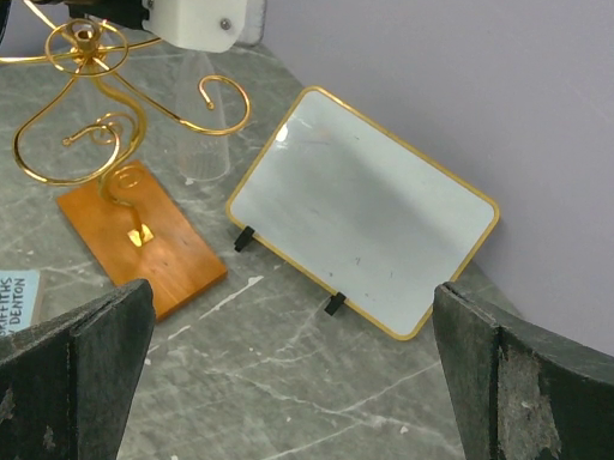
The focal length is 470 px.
closer to viewer the surface at (x=276, y=79) vs the surface at (x=380, y=197): The surface at (x=380, y=197).
the surface at (x=377, y=259) distance from viewpoint: 60.0 centimetres.
depth reading for the surface at (x=202, y=282): 58.7 centimetres.
camera-to-surface at (x=479, y=104) distance: 56.5 centimetres.
estimated depth of the surface at (x=12, y=215): 60.4 centimetres.
the surface at (x=393, y=31) z-depth: 61.1 centimetres.
